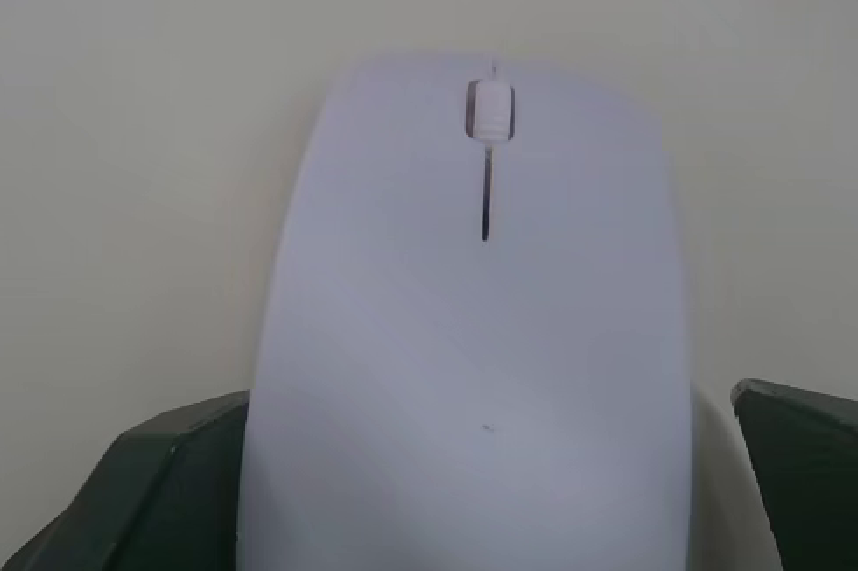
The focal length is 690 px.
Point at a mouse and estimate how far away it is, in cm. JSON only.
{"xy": [466, 477], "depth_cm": 8.1}
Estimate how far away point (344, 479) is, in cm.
8.1
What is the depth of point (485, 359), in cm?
8.8
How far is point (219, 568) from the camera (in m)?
0.081
